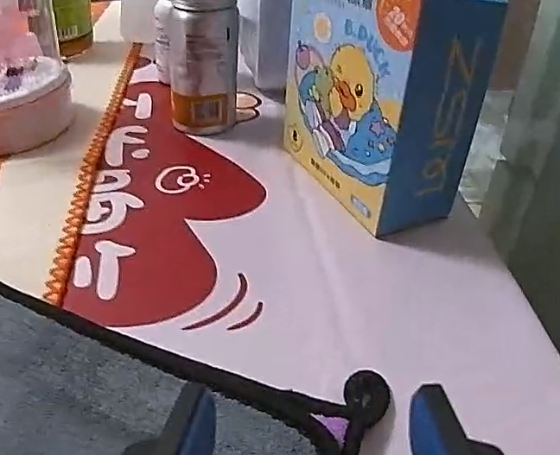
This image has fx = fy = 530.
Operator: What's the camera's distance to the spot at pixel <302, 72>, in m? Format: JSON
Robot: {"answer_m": 0.347}
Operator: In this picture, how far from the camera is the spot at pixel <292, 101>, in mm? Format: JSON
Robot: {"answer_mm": 368}
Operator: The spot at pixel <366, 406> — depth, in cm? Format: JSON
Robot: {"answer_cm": 21.5}
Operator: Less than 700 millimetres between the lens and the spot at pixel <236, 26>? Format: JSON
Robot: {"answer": true}
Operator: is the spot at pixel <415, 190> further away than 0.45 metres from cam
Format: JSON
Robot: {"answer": false}
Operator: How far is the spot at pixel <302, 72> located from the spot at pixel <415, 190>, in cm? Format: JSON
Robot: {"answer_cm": 11.2}
